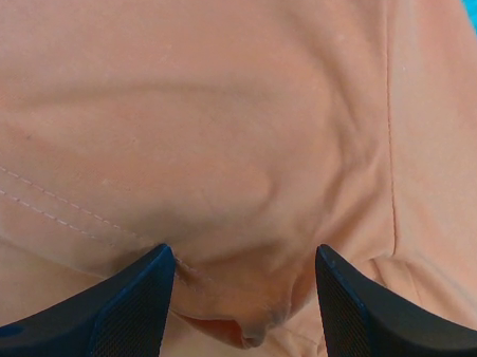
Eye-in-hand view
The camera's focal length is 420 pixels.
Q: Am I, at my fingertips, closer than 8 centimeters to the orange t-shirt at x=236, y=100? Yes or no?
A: yes
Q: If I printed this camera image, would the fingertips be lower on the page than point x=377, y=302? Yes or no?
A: no
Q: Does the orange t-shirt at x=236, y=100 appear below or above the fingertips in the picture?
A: above
